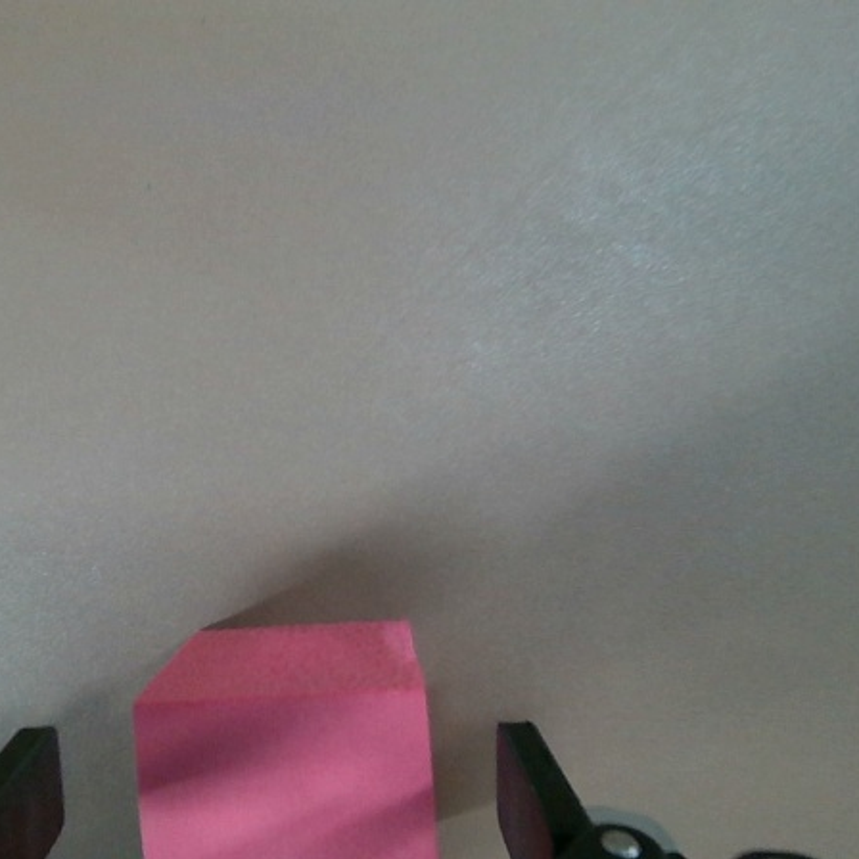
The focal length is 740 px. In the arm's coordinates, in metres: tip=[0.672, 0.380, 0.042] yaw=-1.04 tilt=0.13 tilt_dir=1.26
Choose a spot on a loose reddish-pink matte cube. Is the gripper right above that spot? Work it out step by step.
Loose reddish-pink matte cube: pixel (284, 767)
Where the gripper would land: (281, 733)
Gap right in the image ≈ 0.003 m
Gap up in the image ≈ -0.002 m
Image right, in the arm's axes = (cos(yaw), sin(yaw)) = (cos(-1.04), sin(-1.04)) = (0.506, -0.862)
Image up, in the arm's axes = (-sin(yaw), cos(yaw)) = (0.862, 0.506)
Move = gap right × image right + gap up × image up = 0.003 × (0.506, -0.862) + (-0.002) × (0.862, 0.506) = (0.000, -0.004) m
New position = tip + move = (0.672, 0.380) + (0.000, -0.004) = (0.672, 0.376) m
Length of the move = √(0.000² + (-0.004)²) = 0.004 m
Lined up (within 0.02 m)? 0.004 < 0.02, so yes
